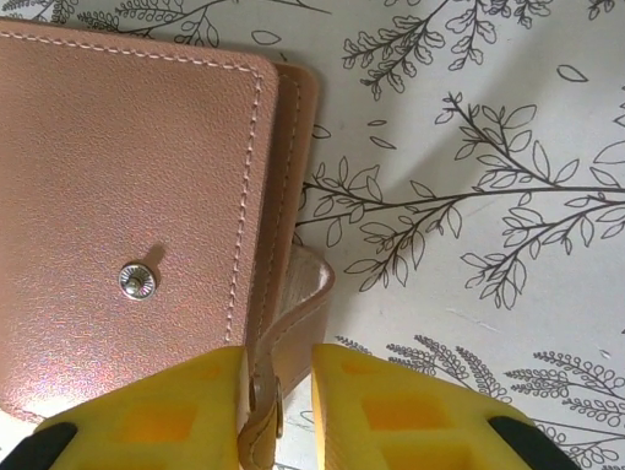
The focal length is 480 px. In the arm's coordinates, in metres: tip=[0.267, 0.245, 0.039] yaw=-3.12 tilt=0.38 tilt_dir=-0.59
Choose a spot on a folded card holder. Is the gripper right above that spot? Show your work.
Folded card holder: pixel (113, 225)
Going straight down, the gripper lands at: (297, 337)
Offset right in the picture ≈ -0.041 m
Offset up in the picture ≈ 0.024 m
Picture right, in the arm's axes = (cos(yaw), sin(yaw)) = (cos(-3.12), sin(-3.12)) = (-1.000, -0.022)
Picture up, in the arm's axes = (-sin(yaw), cos(yaw)) = (0.022, -1.000)
Move = offset right * picture right + offset up * picture up = -0.041 * (-1.000, -0.022) + 0.024 * (0.022, -1.000) = (0.042, -0.023) m
New position = tip + move = (0.267, 0.245) + (0.042, -0.023) = (0.309, 0.222) m
Distance to move = sqrt(0.042^2 + (-0.023)^2) = 0.048 m
Lined up (within 0.02 m)? 0.048 >= 0.02, so no
